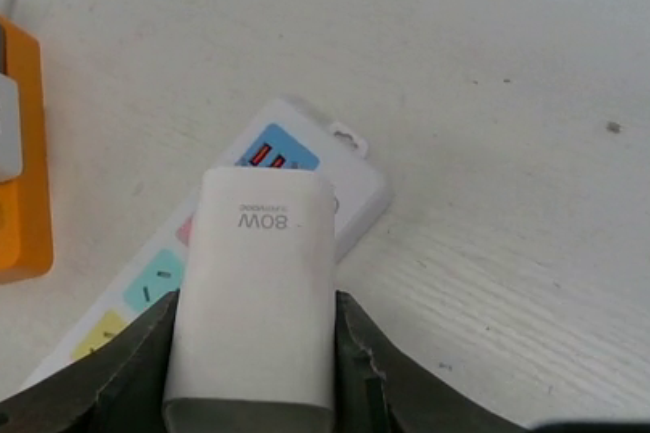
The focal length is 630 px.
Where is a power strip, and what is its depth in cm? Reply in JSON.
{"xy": [287, 137], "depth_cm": 32.8}
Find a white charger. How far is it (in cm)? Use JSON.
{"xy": [250, 372], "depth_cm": 11.5}
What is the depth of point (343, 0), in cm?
35.3
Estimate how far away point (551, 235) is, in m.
0.301
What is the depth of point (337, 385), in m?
0.118
